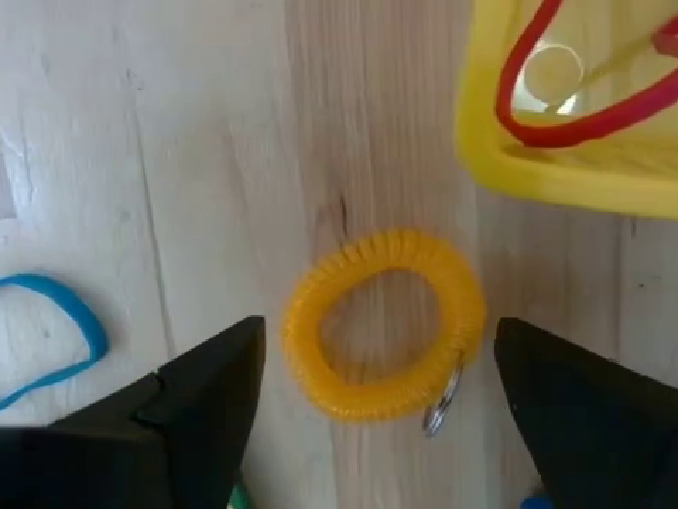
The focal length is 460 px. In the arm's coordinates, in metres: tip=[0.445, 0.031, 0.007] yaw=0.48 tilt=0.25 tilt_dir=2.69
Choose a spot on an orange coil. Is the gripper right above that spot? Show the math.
Orange coil: pixel (389, 398)
Going straight down, the gripper lands at: (385, 313)
Offset right in the picture ≈ 0.001 m
Offset up in the picture ≈ -0.021 m
Picture right, in the arm's axes = (cos(yaw), sin(yaw)) = (cos(0.48), sin(0.48)) = (0.887, 0.462)
Picture up, in the arm's axes = (-sin(yaw), cos(yaw)) = (-0.462, 0.887)
Move = offset right × picture right + offset up × picture up = 0.001 × (0.887, 0.462) + (-0.021) × (-0.462, 0.887) = (0.011, -0.018) m
Goal = tip + move = (0.445, 0.031) + (0.011, -0.018) = (0.456, 0.013) m
Length of the move = √(0.011² + (-0.018)²) = 0.021 m
Lined up (within 0.02 m)? 0.021 ≥ 0.02, so no
